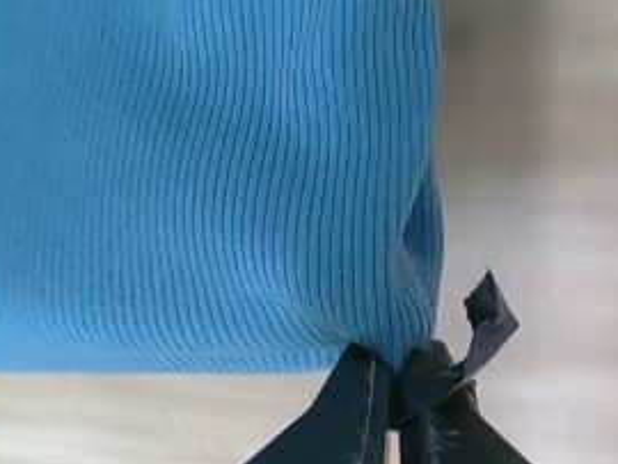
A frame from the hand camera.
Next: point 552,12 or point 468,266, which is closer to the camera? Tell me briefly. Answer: Looks like point 552,12.
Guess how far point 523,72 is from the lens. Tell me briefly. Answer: Depth: 16.4cm.
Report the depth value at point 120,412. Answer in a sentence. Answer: The depth is 23.8cm.
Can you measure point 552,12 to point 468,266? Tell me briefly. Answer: Somewhere around 5.6cm.
